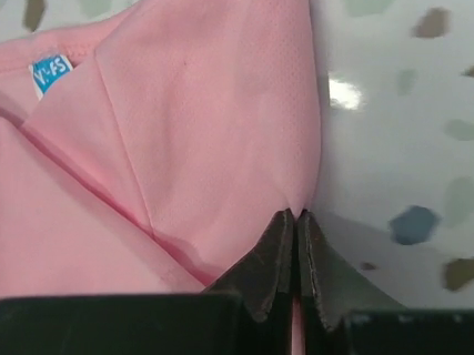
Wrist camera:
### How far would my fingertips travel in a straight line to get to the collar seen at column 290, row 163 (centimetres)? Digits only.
2.1

